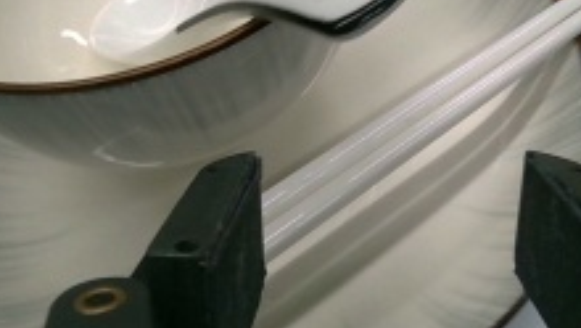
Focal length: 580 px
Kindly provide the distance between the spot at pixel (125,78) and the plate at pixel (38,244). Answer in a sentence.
My estimate is 80 mm.
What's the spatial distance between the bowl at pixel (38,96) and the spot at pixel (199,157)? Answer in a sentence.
That's roughly 41 mm.
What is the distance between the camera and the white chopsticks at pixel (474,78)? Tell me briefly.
About 149 mm.
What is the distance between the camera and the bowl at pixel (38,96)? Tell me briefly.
About 108 mm.
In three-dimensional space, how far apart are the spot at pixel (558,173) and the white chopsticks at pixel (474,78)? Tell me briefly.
approx 67 mm
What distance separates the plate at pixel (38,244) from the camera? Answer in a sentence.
It's about 163 mm away.
